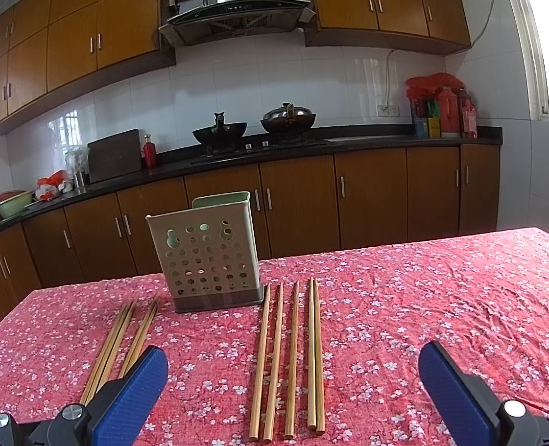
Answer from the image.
Q: camera to pixel (x=238, y=104) distance pls
A: ~1.91m
Q: How far back is pixel (x=431, y=97) relative to pixel (x=322, y=355), as seen by the camera?
A: ~1.49m
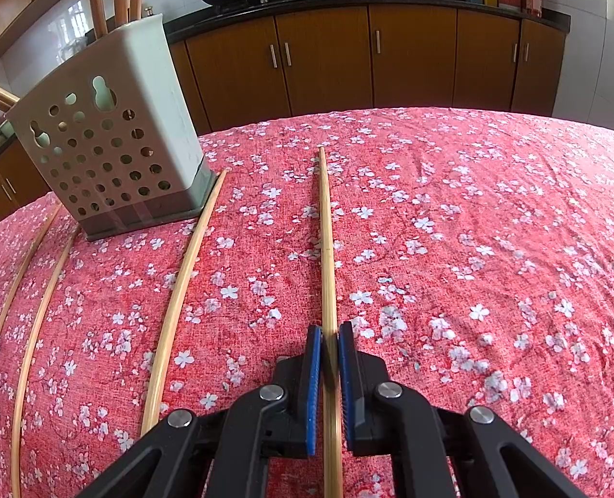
Q: camera to pixel (x=219, y=74) distance pls
A: ~1.07m
Q: How far back is pixel (x=422, y=42) relative to pixel (x=442, y=405), as seen by the camera?
A: ~0.91m
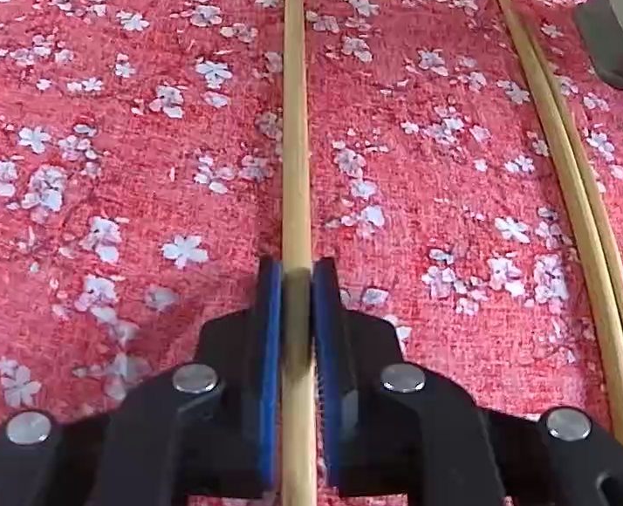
Q: camera to pixel (x=215, y=7) distance pls
A: ~0.18m
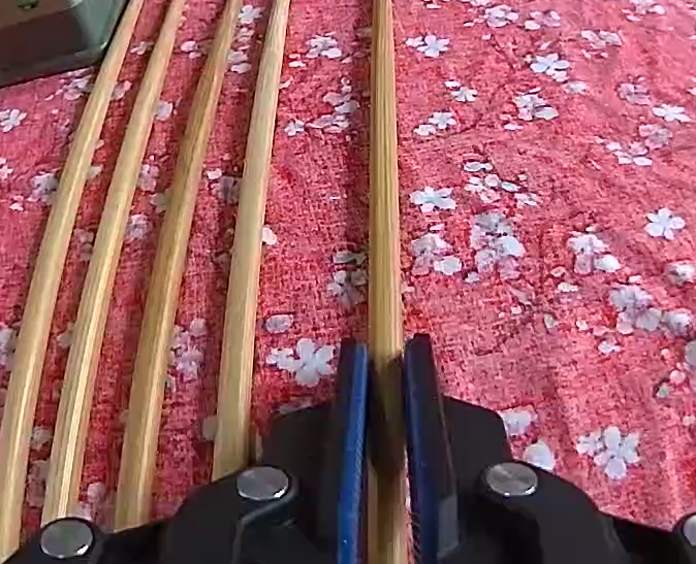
Q: camera to pixel (x=317, y=162) distance pls
A: ~0.17m
